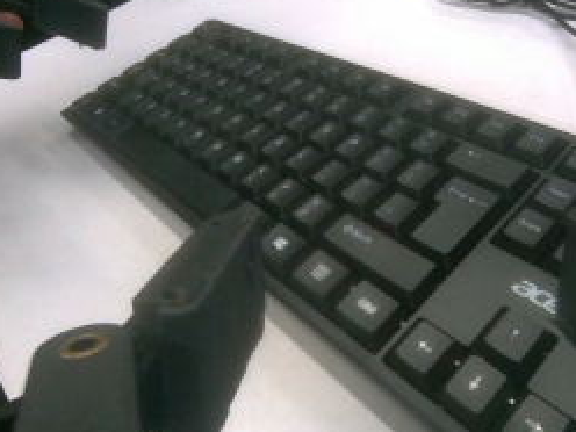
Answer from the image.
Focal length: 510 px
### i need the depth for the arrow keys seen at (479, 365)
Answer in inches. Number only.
5.5

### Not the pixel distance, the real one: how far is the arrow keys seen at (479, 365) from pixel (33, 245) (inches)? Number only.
9.3

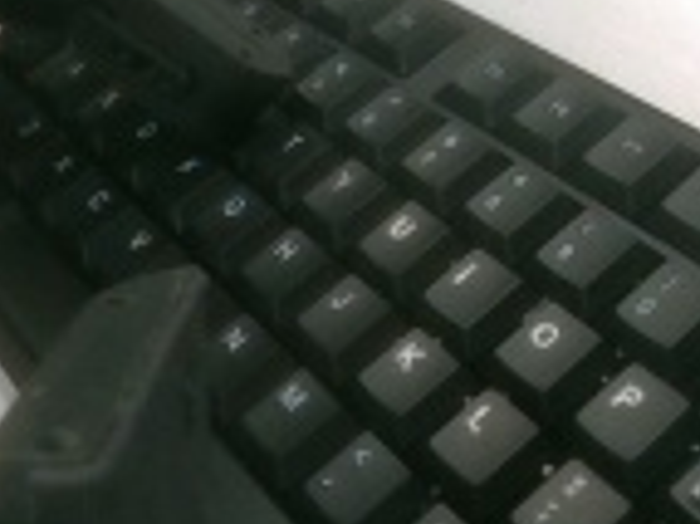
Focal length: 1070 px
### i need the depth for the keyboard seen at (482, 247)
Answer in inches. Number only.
7.8

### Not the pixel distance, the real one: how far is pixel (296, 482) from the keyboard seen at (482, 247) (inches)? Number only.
2.2

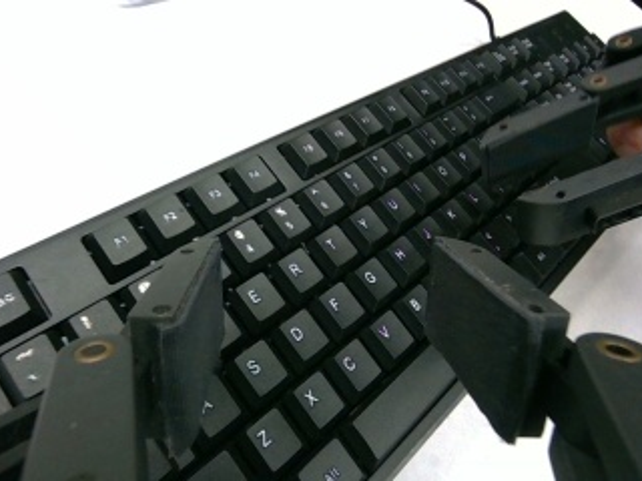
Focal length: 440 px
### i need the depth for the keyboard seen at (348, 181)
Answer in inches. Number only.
7.3

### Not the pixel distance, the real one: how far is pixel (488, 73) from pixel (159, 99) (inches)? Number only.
7.4

